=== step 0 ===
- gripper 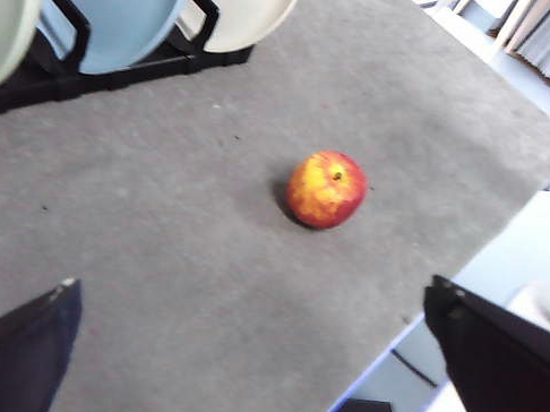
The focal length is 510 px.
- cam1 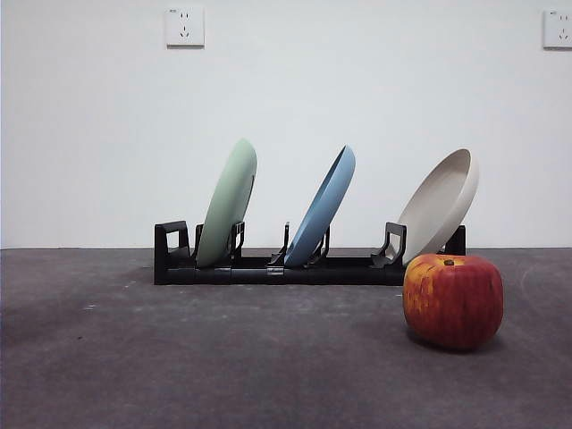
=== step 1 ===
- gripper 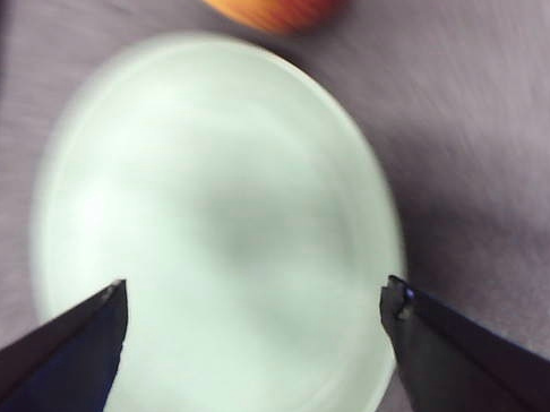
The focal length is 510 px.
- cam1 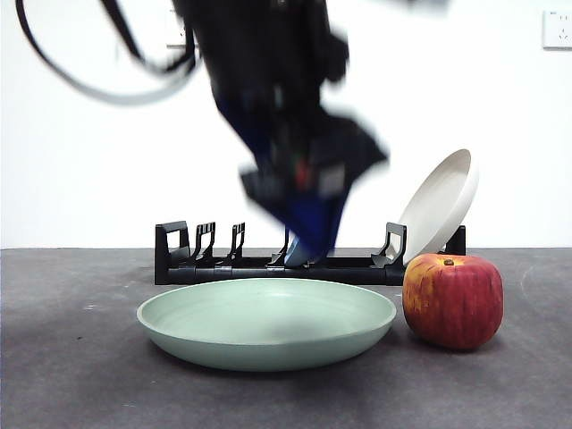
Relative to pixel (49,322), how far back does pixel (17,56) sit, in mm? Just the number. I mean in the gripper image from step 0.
257

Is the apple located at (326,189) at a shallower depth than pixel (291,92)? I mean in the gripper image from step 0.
yep

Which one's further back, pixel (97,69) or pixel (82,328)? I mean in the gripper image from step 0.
pixel (97,69)

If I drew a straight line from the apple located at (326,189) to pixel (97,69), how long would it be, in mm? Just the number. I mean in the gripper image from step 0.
237

